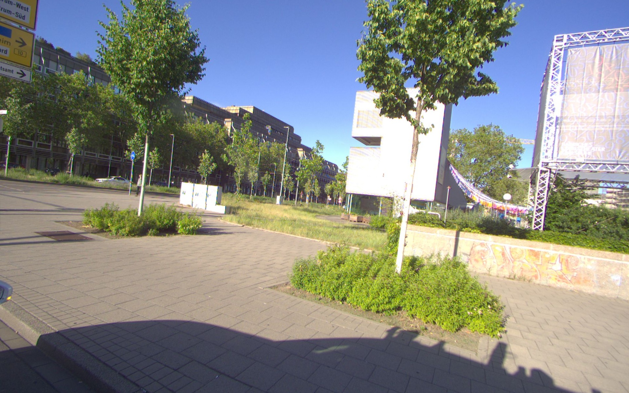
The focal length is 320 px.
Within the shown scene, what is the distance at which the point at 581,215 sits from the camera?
43.0ft

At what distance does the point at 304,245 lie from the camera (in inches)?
356

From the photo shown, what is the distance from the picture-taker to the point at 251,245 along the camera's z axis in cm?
803

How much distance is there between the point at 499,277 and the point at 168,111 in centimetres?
949

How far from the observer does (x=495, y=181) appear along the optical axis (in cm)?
6802

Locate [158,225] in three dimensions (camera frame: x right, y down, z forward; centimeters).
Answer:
(-401, 49, 824)

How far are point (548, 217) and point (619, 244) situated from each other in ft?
10.6

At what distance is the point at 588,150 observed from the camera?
1229 centimetres

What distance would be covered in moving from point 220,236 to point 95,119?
180 feet

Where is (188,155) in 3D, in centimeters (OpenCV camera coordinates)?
(-2676, -1011, 6807)

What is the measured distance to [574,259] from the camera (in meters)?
7.13

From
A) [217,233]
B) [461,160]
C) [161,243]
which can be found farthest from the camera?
[461,160]

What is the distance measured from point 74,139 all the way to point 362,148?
3298cm

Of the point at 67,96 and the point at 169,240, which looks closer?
the point at 169,240

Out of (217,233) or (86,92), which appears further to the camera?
(86,92)

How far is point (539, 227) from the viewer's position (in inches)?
584

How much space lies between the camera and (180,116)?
904 cm

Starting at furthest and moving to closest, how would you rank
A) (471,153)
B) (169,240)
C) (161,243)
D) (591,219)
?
(471,153)
(591,219)
(169,240)
(161,243)

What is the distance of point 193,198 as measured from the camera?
1977cm

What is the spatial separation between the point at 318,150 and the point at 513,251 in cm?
3147

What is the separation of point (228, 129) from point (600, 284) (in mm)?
80085

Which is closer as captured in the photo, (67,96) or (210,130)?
(67,96)

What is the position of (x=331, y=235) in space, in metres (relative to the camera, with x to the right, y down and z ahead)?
(0.55, 1.07, 11.68)
